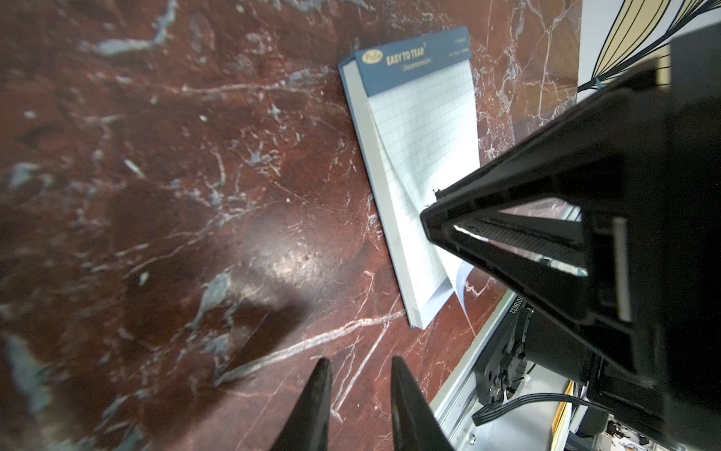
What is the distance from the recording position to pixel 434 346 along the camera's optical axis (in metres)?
0.195

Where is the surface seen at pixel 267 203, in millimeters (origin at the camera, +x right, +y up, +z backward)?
(-36, 8, -99)

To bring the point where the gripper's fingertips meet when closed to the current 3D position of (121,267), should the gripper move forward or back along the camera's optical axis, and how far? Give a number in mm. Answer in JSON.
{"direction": "back", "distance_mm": 22}

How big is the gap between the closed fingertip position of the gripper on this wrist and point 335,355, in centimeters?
4.0

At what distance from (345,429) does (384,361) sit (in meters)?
0.040

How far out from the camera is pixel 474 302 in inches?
9.15

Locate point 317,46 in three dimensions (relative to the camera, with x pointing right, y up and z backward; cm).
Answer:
(-1.7, 6.8, -10.3)

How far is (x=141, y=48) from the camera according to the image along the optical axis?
7.0cm

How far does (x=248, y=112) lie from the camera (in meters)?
0.090

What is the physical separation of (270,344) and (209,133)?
0.263 feet

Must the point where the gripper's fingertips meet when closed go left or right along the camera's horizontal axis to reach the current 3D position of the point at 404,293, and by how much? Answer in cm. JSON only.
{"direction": "right", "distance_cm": 2.8}

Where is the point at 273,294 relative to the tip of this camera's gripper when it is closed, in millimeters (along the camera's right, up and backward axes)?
(-36, 23, -9)

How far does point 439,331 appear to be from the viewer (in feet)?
0.648

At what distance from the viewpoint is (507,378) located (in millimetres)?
269

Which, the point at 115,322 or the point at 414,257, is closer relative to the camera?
the point at 115,322

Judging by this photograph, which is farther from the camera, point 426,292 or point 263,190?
point 426,292

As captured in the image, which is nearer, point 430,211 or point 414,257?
point 430,211

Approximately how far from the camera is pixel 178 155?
79 mm

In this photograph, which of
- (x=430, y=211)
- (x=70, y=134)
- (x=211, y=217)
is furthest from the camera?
(x=430, y=211)

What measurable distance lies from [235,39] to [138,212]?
61 mm

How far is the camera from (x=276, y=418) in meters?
0.113

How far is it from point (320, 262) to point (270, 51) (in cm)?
8.1

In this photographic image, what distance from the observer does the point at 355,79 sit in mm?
108

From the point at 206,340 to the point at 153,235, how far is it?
0.129 feet

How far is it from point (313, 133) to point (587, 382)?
319 millimetres

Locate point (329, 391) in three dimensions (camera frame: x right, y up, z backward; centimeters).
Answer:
(-1.0, -5.3, -8.6)

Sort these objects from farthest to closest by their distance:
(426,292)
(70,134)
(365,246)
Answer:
(426,292) > (365,246) > (70,134)
